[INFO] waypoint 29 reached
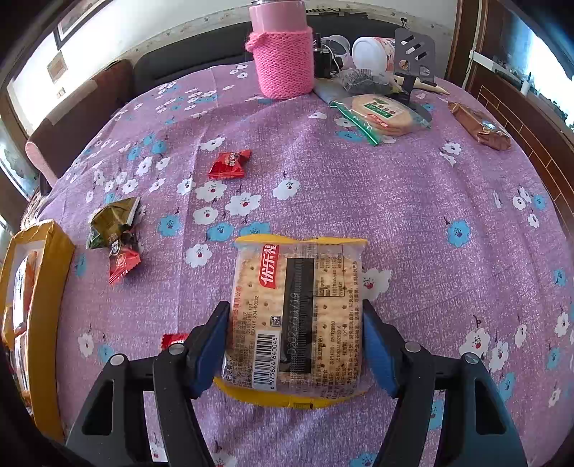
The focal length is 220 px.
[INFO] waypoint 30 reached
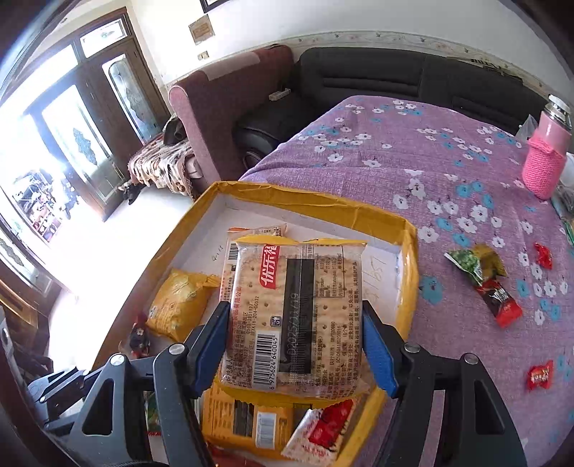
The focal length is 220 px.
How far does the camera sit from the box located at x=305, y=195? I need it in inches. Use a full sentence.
In camera coordinates, the box located at x=305, y=195 has a depth of 8.4 inches.
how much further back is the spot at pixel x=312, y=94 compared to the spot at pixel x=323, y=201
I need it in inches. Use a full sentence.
The range offset of the spot at pixel x=312, y=94 beyond the spot at pixel x=323, y=201 is 39.1 inches.
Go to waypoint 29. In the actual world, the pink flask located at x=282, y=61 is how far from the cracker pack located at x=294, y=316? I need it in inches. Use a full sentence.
The direct distance between the pink flask located at x=282, y=61 and the cracker pack located at x=294, y=316 works out to 10.9 inches.
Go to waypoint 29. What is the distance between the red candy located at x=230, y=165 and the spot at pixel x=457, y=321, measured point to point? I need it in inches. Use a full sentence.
Measured point to point, the red candy located at x=230, y=165 and the spot at pixel x=457, y=321 are 8.2 inches apart.
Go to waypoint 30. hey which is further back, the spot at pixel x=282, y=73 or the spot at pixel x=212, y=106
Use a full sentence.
Out of the spot at pixel x=282, y=73 and the spot at pixel x=212, y=106, the one further from the camera is the spot at pixel x=282, y=73.
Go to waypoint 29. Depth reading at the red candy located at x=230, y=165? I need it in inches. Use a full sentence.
Relative to the camera, the red candy located at x=230, y=165 sits at a depth of 6.6 inches.
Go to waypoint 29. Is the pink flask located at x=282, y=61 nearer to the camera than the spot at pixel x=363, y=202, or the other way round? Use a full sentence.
For the spot at pixel x=363, y=202 versus the pink flask located at x=282, y=61, closer to the camera is the spot at pixel x=363, y=202.
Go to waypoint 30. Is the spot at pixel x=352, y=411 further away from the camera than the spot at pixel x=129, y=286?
nope
